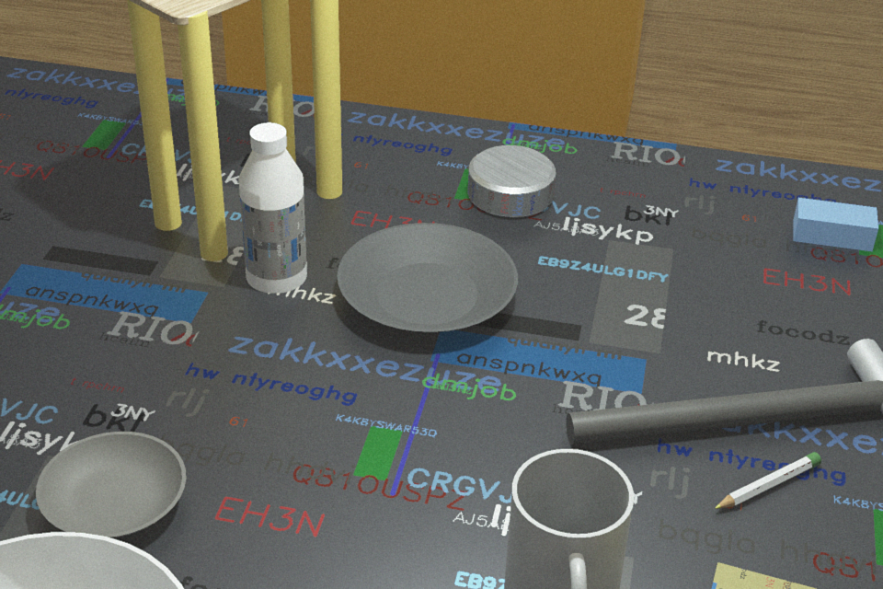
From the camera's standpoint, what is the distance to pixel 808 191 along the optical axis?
137.6 centimetres

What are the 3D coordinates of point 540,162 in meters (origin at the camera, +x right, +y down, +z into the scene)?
(0.097, -0.129, 1.341)

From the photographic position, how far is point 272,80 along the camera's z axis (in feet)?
4.321

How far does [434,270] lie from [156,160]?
0.272 m

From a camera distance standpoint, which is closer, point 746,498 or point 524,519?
point 524,519

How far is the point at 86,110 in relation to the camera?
4.803 feet

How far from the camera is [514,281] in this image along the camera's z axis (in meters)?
1.205

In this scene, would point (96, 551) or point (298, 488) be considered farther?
point (298, 488)

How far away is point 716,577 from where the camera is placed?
95.4cm

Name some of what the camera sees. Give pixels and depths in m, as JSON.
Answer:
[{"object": "plate", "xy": [427, 277], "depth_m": 1.240}, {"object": "bottle", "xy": [272, 213], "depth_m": 1.170}]

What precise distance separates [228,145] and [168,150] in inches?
6.86

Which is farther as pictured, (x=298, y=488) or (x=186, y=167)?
(x=186, y=167)

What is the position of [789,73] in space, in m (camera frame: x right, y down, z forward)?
(0.773, -0.491, 3.042)

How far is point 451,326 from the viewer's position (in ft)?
3.836

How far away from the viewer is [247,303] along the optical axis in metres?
1.210

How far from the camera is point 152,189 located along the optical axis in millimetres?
1270

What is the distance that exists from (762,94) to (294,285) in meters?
1.970

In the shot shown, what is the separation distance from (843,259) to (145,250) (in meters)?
0.652
